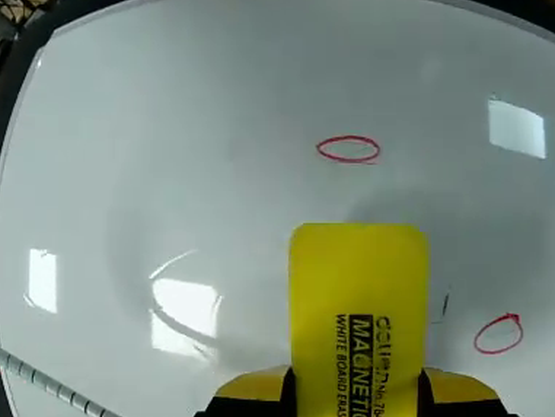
Seen from the camera, the yellow eraser @ column 359, row 304 lies at a depth of nine centimetres.
The actual distance between point column 528, row 108 and the yellow eraser @ column 359, row 304 is close to nineteen centimetres.
The 3D distance between point column 217, row 379 and point column 302, row 127 comes to sixteen centimetres.
The camera sees point column 209, row 267 at a depth of eighteen centimetres.
For point column 302, row 127 versus point column 245, row 384, closer to the camera is point column 245, row 384.
From where the picture was taken, point column 297, row 5 is about twenty centimetres away.
